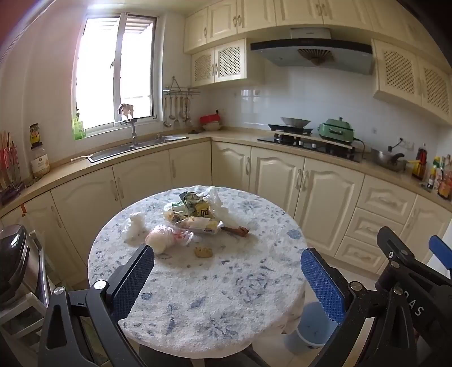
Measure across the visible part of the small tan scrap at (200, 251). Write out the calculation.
Actual span ≈ 3.9 cm
Opposite edges: (194, 251), (212, 252)
Span in pixels = √((212 - 194)² + (252 - 251)²) = 18 px
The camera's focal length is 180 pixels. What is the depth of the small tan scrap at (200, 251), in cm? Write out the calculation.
Depth = focal length · actual span / span in pixels = 180 · 3.9 / 18 = 39.0 cm
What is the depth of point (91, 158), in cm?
94.6
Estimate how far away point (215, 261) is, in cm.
35.0
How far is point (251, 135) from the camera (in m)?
1.49
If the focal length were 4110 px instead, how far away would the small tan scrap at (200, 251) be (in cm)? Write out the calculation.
Depth = focal length · actual span / span in pixels = 4110 · 3.9 / 18 = 890.5 cm
